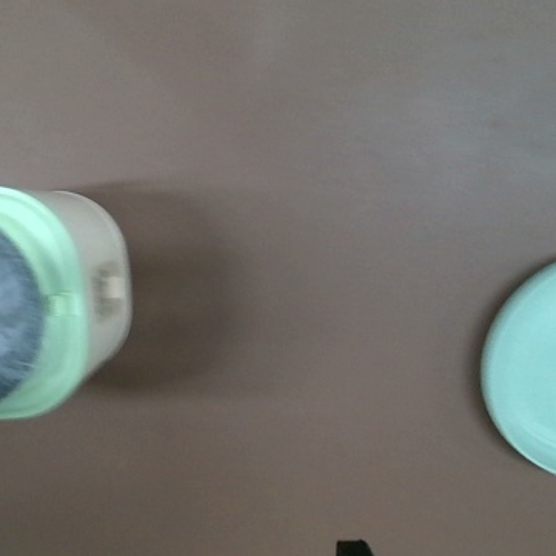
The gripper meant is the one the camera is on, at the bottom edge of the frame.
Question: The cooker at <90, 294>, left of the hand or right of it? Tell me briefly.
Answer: Confirmed: left.

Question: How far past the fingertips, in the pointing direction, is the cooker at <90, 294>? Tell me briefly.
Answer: Roughly 0.266 metres ahead of the tips.

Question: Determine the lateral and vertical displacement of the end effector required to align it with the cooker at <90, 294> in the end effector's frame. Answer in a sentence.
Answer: It's 0.072 metres to the left and 0.046 metres up.

